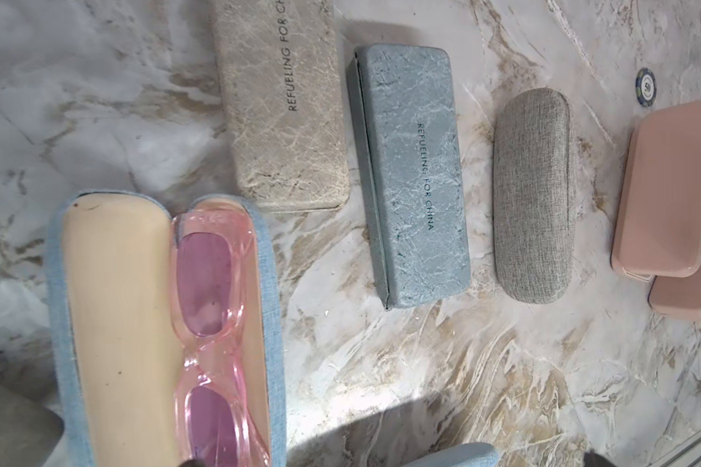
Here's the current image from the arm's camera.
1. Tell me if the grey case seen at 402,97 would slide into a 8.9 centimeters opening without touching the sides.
yep
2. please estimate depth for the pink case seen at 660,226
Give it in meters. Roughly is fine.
The pink case seen at 660,226 sits about 0.37 meters away.
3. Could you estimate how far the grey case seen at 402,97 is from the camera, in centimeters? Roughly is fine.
Estimated at 24 centimeters.
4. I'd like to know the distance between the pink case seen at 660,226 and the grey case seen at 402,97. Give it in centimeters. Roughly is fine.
The distance is about 29 centimeters.
